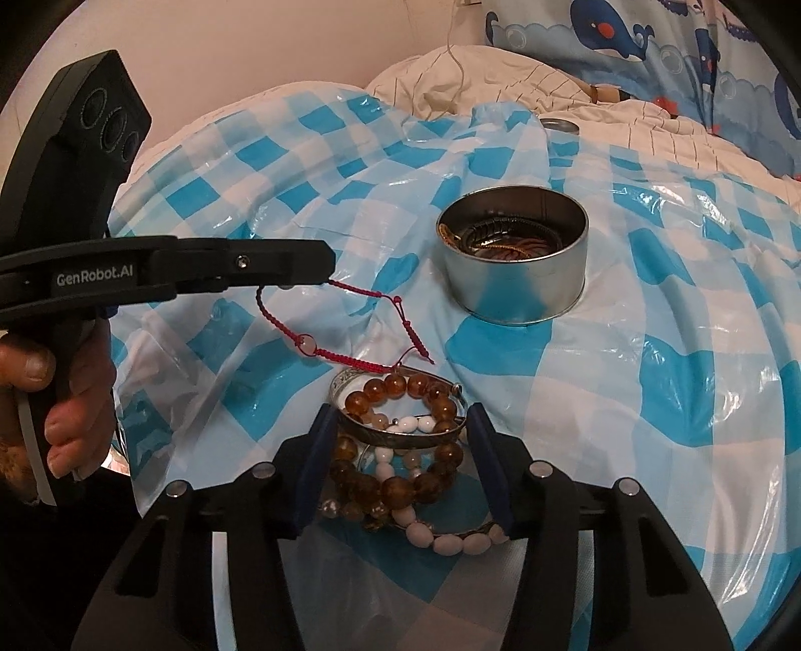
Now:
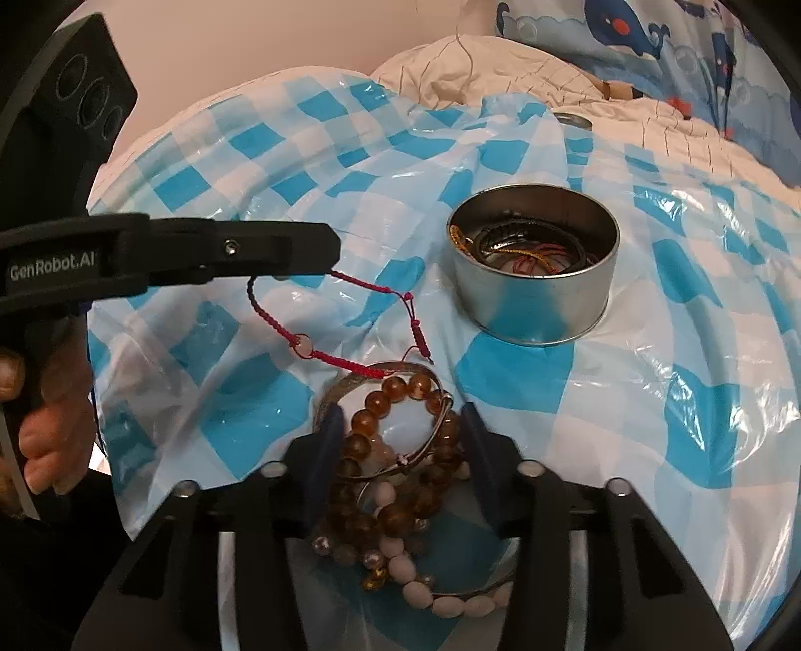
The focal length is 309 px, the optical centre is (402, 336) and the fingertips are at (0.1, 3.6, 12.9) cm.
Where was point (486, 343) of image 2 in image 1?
[474, 325]
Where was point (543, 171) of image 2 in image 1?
[527, 174]
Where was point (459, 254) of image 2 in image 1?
[447, 247]
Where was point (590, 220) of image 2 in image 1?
[566, 214]
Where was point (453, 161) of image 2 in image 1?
[444, 168]
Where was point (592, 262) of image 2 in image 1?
[564, 247]
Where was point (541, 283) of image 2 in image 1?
[518, 266]
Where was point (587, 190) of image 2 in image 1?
[567, 189]
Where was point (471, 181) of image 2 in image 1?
[460, 186]
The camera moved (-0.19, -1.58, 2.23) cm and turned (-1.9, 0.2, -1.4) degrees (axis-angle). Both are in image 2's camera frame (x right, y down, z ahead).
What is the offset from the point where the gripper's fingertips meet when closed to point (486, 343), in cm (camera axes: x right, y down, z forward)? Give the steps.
Same point in image 1: (474, 325)
Lens distortion: small
Without the rotation = (474, 325) rotated by (1.9, -0.2, 1.4) degrees = (473, 316)
Shift in y = 316 − 343 = -27 px
Pixels from centre = 316 − 336 = -20 px
Depth = (focal length × move down − pixels from centre × move ahead) / shift = (309 × (-1.58) − (-20) × 2.23) / (-27) = (-488.22 − (-44.6)) / (-27) = -443.62 / (-27) = 16.4 cm
Right of the camera = (x − centre x) × depth / focal length = (486 − 402) × 16.4 / 309 = 4.5 cm
Down from the camera = (y − centre y) × depth / focal length = (343 − 336) × 16.4 / 309 = 0.4 cm
Offset = (right, down, depth) − fingertips = (4.5, 0.4, 16.4) − (0.1, 3.6, 12.9) = (4.4, -3.2, 3.5) cm
Between the fingers? no
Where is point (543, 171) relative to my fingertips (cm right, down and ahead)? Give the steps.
Same point in image 1: (527, 174)
Lens distortion: too large to triangulate
Estimated depth ≈ 23.2 cm
Right of the camera ≈ 12.9 cm
Down from the camera ≈ -15.2 cm
Offset = (right, down, depth) − fingertips = (12.9, -15.2, 23.2) − (0.1, 3.6, 12.9) = (12.8, -18.8, 10.3) cm
Between the fingers? no
